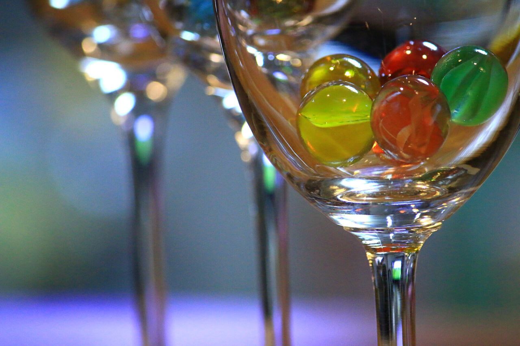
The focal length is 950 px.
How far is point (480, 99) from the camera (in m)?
0.185
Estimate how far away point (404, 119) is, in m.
0.185
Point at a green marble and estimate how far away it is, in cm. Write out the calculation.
Position in the image: (471, 83)
Edge pixels: (460, 46), (482, 122)
Span in pixels = √((482 - 460)² + (122 - 46)²) = 79 px
Real span ≈ 1.6 cm
Depth = focal length × real span / span in pixels = 950 × 1.6 / 79 = 19.2 cm
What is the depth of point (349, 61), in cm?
19.9
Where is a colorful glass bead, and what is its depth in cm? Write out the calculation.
Position in the image: (410, 118)
Edge pixels: (410, 75), (410, 162)
Span in pixels = 162 - 75 = 87 px
Real span ≈ 1.7 cm
Depth = focal length × real span / span in pixels = 950 × 1.7 / 87 = 18.6 cm
